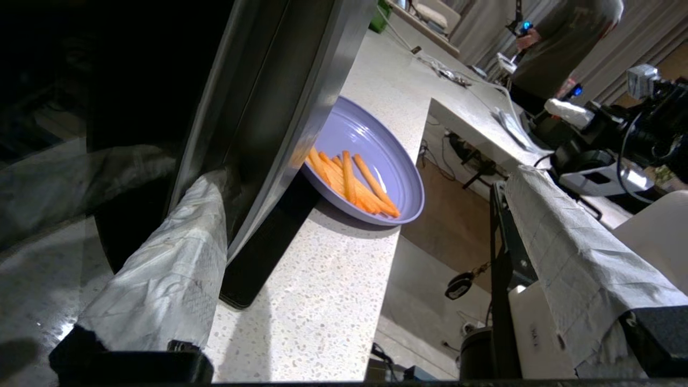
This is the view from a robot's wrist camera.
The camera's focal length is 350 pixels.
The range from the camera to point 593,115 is 56.2 centimetres.
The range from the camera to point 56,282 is 19.5 centimetres.
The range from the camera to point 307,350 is 24.5 centimetres.
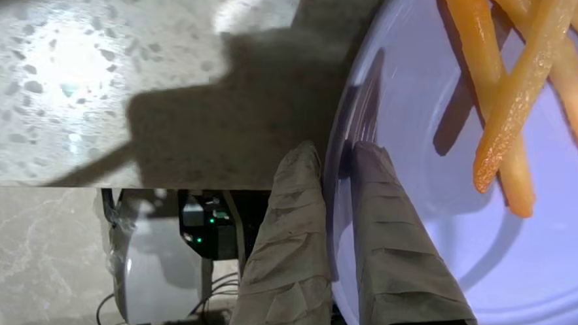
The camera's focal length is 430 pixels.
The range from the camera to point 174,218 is 79.8 centimetres.
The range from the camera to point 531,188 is 14.3 centimetres.
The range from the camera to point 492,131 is 12.6 centimetres.
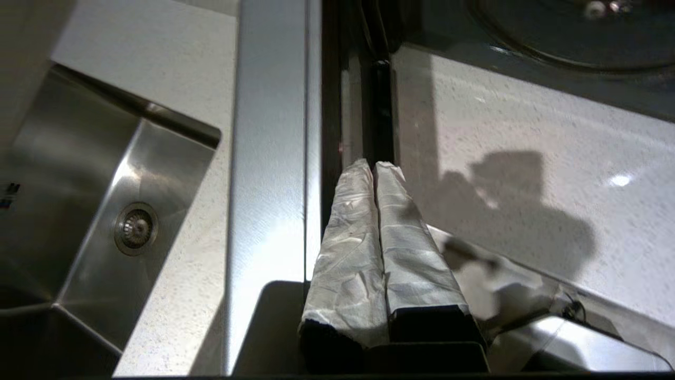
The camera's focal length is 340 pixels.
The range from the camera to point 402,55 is 40.6 centimetres.
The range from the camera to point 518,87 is 36.7 centimetres.
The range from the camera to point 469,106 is 37.8 centimetres.
